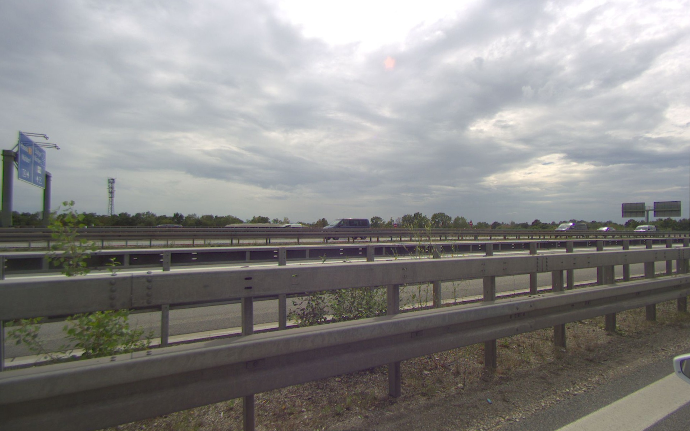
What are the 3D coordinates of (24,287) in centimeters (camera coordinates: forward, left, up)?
(697, 637, -131)

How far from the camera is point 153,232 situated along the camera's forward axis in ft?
58.3

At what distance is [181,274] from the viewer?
28.9 ft

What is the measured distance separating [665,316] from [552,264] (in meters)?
3.18

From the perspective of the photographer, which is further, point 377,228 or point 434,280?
point 377,228

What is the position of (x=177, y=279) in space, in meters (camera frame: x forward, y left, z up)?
(8.05, 3.87, -1.35)

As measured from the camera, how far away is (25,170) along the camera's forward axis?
33.3 metres

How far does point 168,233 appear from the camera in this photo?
18163 mm

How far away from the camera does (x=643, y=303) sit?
586cm

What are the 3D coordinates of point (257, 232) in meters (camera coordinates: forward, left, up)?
(20.39, 5.21, -0.78)

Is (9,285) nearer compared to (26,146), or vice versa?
(9,285)

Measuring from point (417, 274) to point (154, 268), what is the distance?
2688 mm

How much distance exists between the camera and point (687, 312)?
5944 millimetres

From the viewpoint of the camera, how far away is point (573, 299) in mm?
4127

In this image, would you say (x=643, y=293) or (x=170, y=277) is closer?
(x=643, y=293)

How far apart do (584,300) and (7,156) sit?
40.8m

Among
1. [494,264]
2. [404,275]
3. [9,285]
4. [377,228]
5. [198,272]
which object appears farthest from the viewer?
[377,228]

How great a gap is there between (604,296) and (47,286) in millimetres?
9629

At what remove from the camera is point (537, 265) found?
400cm

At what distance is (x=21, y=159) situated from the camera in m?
32.2

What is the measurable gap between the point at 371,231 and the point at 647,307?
1895 centimetres

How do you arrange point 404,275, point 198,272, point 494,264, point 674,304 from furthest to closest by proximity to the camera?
point 198,272 > point 674,304 > point 494,264 > point 404,275

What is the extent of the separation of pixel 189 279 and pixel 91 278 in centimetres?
207
